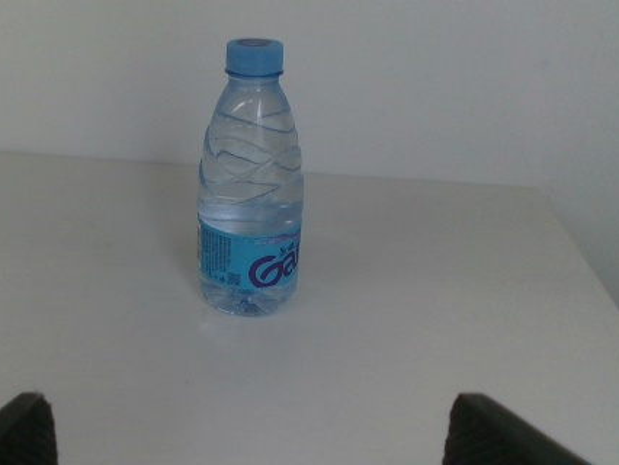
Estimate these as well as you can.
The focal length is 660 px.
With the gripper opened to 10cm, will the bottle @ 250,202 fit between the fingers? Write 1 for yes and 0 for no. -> 1
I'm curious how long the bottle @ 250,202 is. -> approximately 16.8cm
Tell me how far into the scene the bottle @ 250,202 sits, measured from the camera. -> approximately 38.2cm
